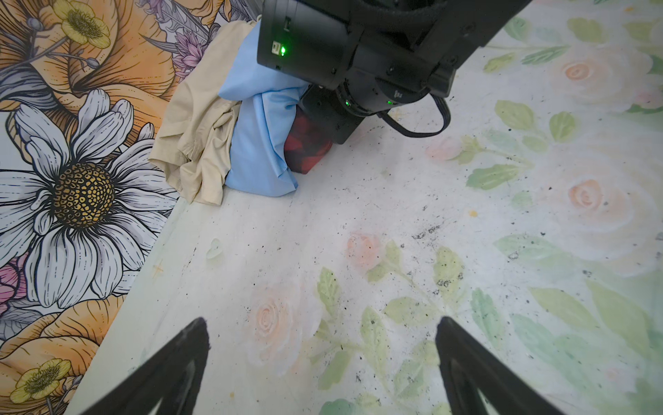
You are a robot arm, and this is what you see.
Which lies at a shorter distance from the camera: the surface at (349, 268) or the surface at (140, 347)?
The surface at (349, 268).
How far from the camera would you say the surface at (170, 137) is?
~17.8 inches.
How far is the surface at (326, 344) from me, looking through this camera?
~10.4 inches.
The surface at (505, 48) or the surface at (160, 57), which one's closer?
The surface at (505, 48).
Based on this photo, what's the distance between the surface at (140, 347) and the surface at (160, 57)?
~19.6 inches.
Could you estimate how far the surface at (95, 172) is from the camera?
~15.9 inches.
